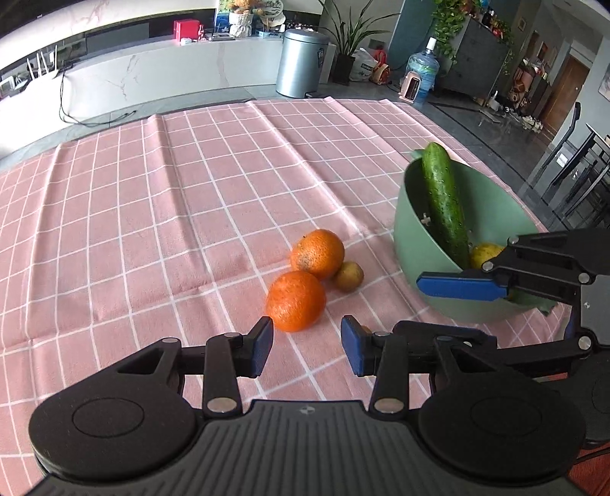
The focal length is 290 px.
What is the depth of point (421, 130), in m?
0.53
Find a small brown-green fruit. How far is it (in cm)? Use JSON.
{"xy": [349, 277], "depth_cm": 23.8}
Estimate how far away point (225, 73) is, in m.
1.33
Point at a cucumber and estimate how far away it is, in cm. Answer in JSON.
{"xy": [444, 204], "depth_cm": 25.6}
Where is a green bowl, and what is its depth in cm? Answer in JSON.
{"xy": [412, 244], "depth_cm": 22.1}
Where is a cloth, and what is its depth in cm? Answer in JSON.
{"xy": [172, 214], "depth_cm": 26.3}
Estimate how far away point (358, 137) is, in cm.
43.7
